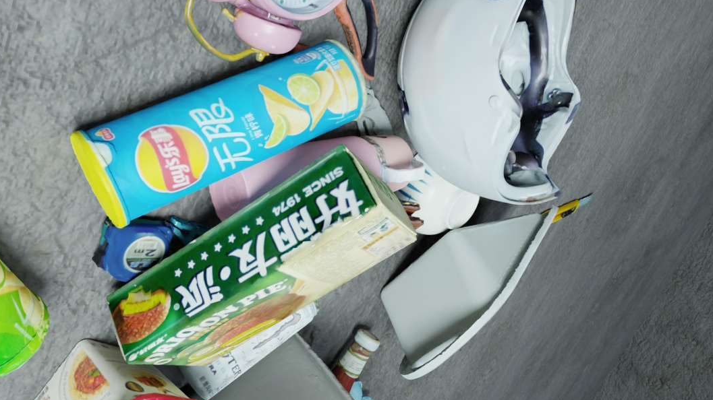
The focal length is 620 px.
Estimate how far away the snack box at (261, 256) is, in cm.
51.6
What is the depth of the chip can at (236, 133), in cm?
46.4
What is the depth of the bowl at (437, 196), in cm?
75.5
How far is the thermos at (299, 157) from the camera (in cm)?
56.6
